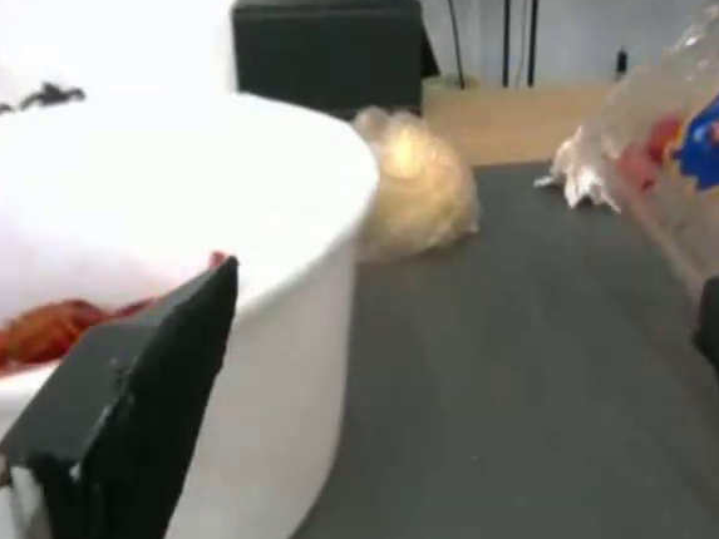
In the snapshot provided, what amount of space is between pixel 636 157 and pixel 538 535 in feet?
0.509

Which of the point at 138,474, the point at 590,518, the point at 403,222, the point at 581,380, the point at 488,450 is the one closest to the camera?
the point at 138,474

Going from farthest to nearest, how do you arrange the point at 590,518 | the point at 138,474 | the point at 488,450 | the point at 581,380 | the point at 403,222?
1. the point at 403,222
2. the point at 581,380
3. the point at 488,450
4. the point at 590,518
5. the point at 138,474

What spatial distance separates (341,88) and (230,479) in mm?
522

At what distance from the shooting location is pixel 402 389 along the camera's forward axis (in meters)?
0.299

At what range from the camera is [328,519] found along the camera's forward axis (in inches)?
9.35

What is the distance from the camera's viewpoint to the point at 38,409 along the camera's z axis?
88 mm

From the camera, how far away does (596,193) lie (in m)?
0.453

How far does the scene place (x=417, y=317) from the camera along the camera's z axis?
13.66 inches

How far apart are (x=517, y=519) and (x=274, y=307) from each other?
12.2cm

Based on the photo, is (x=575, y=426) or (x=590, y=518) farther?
(x=575, y=426)

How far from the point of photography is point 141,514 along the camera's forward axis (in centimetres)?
9.4

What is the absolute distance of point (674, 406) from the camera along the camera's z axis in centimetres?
27.2

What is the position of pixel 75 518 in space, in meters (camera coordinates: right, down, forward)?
(-0.035, 0.024, 0.079)

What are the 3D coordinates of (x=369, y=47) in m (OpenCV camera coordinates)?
(0.013, -0.179, 0.660)

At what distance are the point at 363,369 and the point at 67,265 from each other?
16.0 centimetres

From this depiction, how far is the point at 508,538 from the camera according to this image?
0.224 m

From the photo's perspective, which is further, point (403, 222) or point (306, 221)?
point (403, 222)

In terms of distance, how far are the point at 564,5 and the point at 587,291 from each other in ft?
9.807

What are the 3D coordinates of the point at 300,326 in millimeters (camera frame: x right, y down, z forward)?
(-17, 13, 190)

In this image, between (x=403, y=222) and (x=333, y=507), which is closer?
(x=333, y=507)

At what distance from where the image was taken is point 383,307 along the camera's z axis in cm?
35.8

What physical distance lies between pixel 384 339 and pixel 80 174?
0.172m
